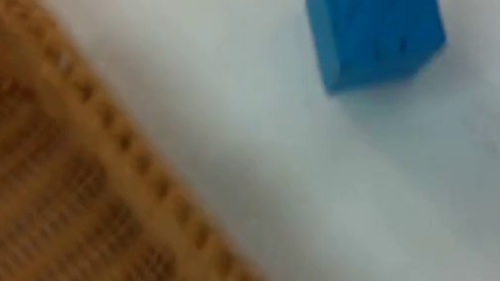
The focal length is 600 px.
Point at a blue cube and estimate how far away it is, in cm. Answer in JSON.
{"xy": [374, 16], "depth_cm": 27.5}
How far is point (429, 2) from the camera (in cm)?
27.8
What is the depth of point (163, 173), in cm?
24.0
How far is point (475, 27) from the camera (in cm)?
33.0
